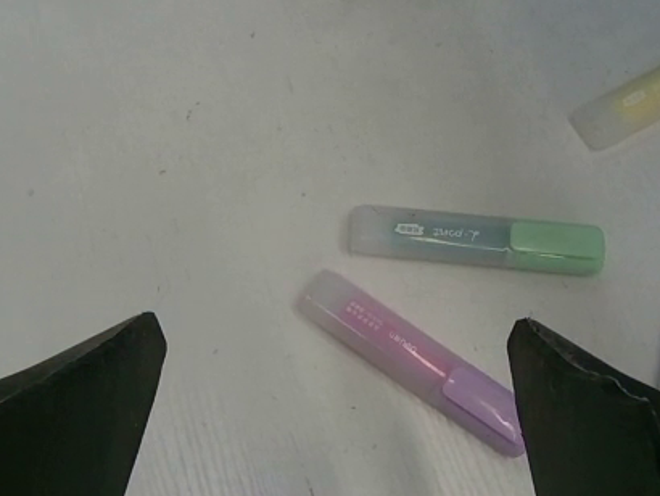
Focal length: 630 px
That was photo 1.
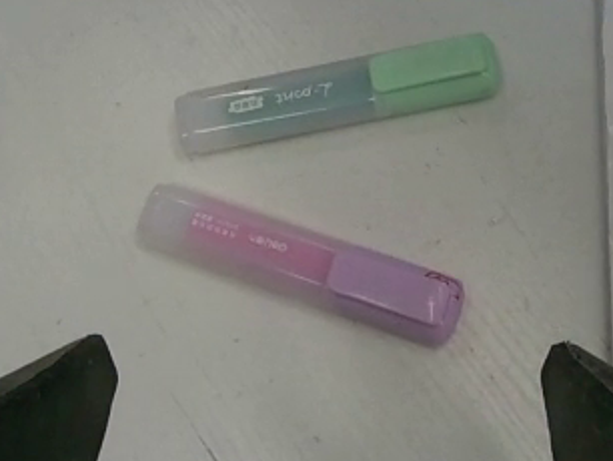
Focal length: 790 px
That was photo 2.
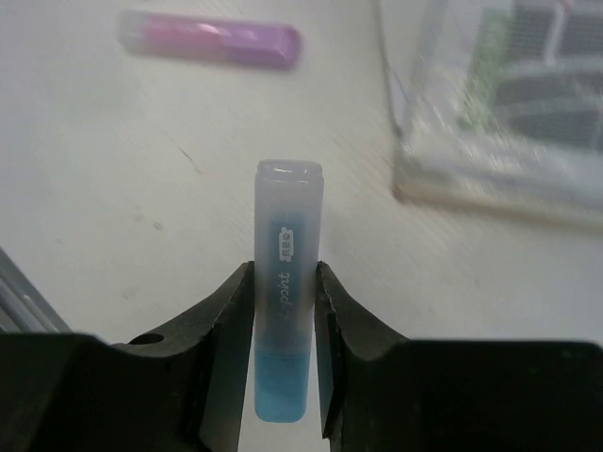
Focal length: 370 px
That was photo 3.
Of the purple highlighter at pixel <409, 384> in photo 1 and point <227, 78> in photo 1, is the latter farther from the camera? Yes.
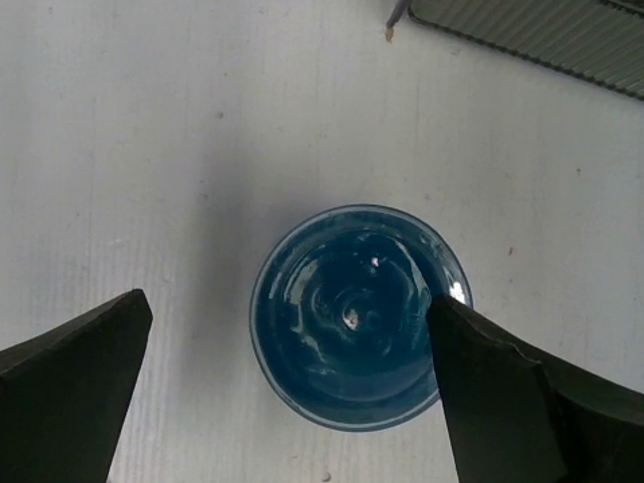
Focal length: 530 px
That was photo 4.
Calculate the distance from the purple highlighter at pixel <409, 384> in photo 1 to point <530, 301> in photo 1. 0.070 m.
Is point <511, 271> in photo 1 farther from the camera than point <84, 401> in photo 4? Yes.
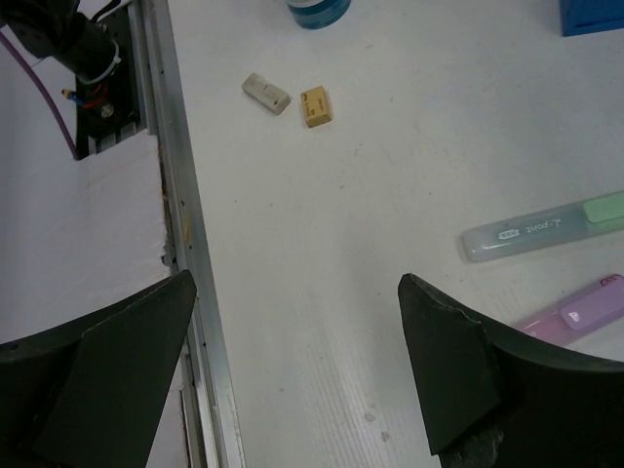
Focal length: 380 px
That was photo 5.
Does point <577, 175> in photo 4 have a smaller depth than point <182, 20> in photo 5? Yes.
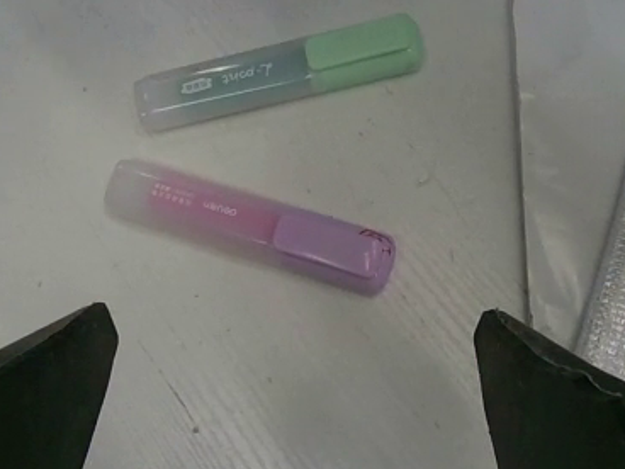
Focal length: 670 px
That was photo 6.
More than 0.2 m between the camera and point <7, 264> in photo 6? Yes.
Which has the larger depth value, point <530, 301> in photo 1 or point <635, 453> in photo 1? Point <530, 301> in photo 1.
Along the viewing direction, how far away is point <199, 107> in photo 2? 0.295 m.
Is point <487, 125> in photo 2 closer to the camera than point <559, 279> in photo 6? No.
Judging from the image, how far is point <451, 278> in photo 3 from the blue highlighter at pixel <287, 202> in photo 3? 0.140 m.
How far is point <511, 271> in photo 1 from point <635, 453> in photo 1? 0.219 m.
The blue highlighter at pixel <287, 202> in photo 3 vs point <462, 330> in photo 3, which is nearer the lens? The blue highlighter at pixel <287, 202> in photo 3.
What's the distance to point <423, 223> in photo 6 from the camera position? 0.261 m.
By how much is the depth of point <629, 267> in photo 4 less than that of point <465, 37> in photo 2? 0.047 m.
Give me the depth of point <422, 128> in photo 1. 0.320 m.
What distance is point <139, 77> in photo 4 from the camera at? 0.210 m.
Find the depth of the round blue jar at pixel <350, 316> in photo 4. 0.165 m.
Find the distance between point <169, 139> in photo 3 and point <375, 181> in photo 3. 0.140 m.
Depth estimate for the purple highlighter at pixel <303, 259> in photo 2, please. 0.269 m.
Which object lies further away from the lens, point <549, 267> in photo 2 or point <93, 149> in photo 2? Point <93, 149> in photo 2.
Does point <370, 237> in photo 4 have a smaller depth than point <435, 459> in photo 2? Yes.
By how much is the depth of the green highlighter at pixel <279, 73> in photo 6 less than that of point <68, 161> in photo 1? 0.058 m.
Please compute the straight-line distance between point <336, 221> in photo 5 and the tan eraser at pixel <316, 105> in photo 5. 0.111 m.
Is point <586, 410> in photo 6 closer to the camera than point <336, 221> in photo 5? Yes.
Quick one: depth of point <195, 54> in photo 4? 0.213 m.
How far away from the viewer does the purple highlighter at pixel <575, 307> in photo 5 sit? 0.226 m.
